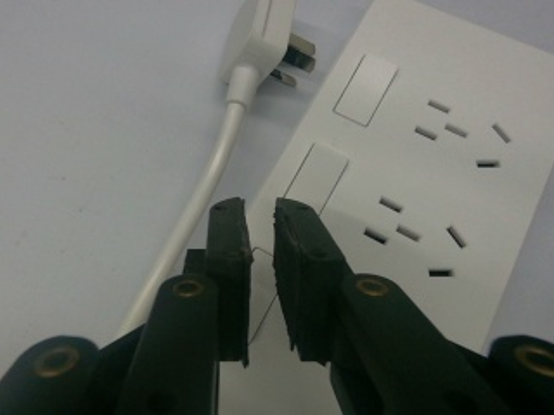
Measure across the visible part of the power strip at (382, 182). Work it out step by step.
Physical size ~ 8.4 cm
Opposite edges: (288, 146), (524, 238)
Size in pixels = sqrt((524 - 288)**2 + (238 - 146)**2) = 253 px
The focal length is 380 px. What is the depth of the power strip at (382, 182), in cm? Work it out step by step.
Depth = focal length * physical size / size in pixels = 380 * 8.4 / 253 = 12.6 cm
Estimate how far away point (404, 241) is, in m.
0.125
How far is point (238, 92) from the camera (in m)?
0.147
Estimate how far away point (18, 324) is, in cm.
14.8
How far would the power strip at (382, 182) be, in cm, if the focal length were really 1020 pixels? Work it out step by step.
Depth = focal length * physical size / size in pixels = 1020 * 8.4 / 253 = 33.9 cm
